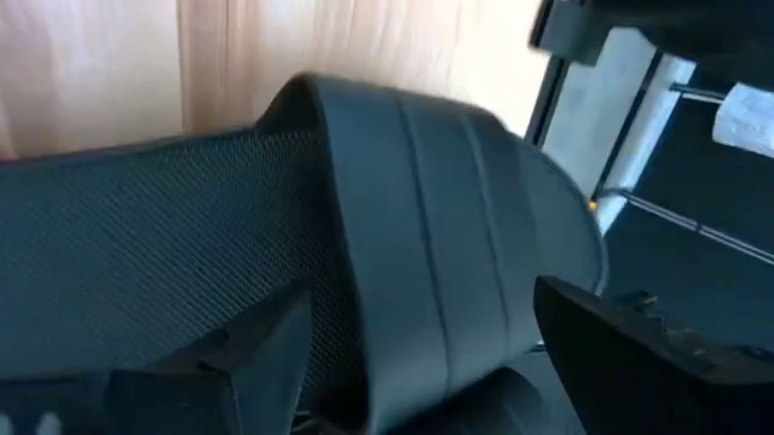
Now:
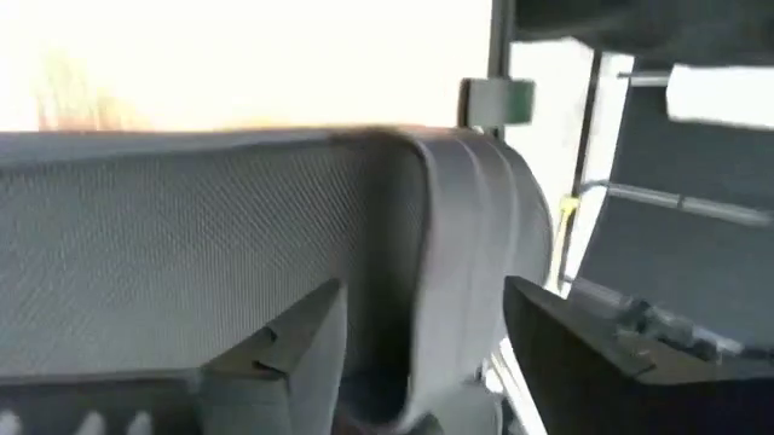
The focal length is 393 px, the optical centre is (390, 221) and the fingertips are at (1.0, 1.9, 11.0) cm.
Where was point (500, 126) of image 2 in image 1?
[567, 59]
